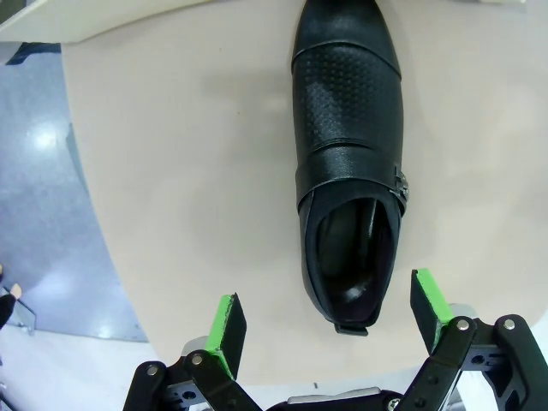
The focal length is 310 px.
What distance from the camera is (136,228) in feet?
0.971

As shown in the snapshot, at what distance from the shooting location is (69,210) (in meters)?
1.277

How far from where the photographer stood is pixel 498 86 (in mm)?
231

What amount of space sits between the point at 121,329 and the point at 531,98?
1963 millimetres

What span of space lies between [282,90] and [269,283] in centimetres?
19.1

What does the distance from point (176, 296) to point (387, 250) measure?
23.3 centimetres

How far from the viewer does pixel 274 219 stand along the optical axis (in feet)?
0.949

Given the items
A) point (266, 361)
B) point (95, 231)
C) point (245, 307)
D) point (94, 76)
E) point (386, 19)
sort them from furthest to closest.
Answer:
point (95, 231), point (266, 361), point (245, 307), point (94, 76), point (386, 19)

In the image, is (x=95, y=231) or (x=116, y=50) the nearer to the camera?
(x=116, y=50)

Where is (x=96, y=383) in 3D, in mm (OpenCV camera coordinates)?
(-1360, 1311, 1827)

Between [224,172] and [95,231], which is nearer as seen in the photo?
[224,172]

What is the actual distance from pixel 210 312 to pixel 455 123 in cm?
32.4

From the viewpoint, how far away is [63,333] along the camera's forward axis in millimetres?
1647

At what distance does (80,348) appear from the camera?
1.674 m

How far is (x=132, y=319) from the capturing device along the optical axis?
1541 mm

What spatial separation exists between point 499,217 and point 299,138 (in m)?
0.254

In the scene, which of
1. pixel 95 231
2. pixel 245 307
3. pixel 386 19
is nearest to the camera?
pixel 386 19

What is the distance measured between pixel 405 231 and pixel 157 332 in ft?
1.029

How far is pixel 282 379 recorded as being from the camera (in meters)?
0.382

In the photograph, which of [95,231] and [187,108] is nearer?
[187,108]

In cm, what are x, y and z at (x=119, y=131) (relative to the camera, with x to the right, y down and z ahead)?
(-14.4, -7.3, 25.7)

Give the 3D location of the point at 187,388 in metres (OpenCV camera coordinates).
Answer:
(-0.028, 0.057, 0.086)

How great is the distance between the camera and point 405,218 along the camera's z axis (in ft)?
0.943
